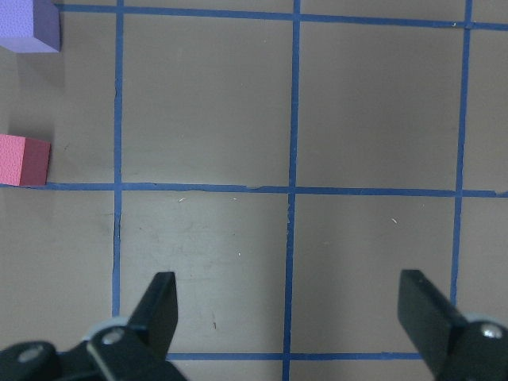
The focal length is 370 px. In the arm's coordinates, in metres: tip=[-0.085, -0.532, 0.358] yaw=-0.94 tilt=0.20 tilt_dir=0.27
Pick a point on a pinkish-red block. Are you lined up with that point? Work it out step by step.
Pinkish-red block: pixel (24, 161)
Spot straight below the gripper: (257, 212)
Offset right in the image ~ -0.284 m
Offset up in the image ~ 0.071 m
Image right, in the arm's axes = (cos(yaw), sin(yaw)) = (cos(-0.94), sin(-0.94)) = (0.590, -0.808)
Image up, in the arm's axes = (-sin(yaw), cos(yaw)) = (0.808, 0.590)
Move = offset right * image right + offset up * image up = -0.284 * (0.590, -0.808) + 0.071 * (0.808, 0.590) = (-0.110, 0.271) m
Target = tip + move = (-0.085, -0.532) + (-0.110, 0.271) = (-0.195, -0.261) m
Distance to move = sqrt((-0.110)**2 + 0.271**2) = 0.292 m
Lined up (within 0.02 m)? 0.292 >= 0.02, so no
